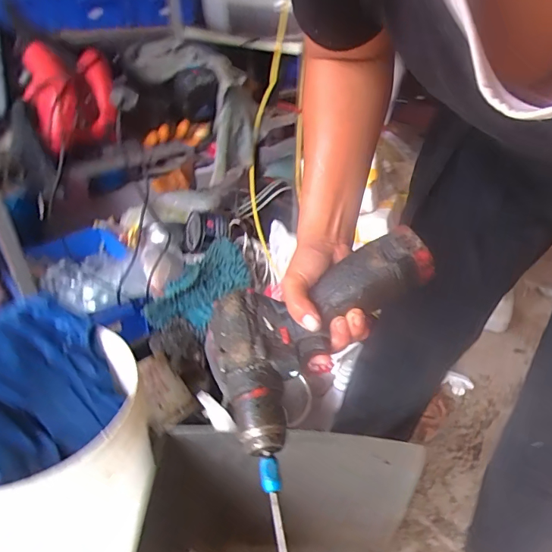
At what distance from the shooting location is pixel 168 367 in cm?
93.4

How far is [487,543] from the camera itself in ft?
1.939

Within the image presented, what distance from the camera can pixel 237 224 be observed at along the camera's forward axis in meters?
1.199

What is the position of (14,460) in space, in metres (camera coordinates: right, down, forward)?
(-0.360, 0.254, 0.593)

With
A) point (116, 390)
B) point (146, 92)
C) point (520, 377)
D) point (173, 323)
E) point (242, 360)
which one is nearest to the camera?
point (242, 360)

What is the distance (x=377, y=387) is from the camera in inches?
27.73

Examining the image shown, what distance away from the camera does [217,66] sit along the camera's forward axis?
32.44 inches

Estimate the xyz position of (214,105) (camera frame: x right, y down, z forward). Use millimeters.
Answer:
(-122, -335, 848)

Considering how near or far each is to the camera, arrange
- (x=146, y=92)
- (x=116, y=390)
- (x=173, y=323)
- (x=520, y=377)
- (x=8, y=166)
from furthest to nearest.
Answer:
(x=520, y=377) → (x=173, y=323) → (x=146, y=92) → (x=116, y=390) → (x=8, y=166)

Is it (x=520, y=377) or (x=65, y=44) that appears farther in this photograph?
(x=520, y=377)

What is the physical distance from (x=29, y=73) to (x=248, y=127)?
406mm

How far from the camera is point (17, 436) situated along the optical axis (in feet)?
1.964

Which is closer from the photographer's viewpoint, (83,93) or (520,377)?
(83,93)

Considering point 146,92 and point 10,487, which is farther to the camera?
point 146,92

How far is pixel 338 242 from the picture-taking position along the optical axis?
409 mm

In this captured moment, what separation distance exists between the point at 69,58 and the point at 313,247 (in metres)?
0.556

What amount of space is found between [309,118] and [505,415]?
93.3 cm

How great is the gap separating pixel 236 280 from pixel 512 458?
0.664 metres

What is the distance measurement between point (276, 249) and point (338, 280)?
72.9cm

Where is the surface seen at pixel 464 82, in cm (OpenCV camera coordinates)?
(9.4, -9.7, 21.6)

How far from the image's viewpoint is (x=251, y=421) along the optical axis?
0.336 m

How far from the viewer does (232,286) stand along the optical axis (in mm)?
1022

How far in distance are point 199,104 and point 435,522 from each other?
36.50 inches
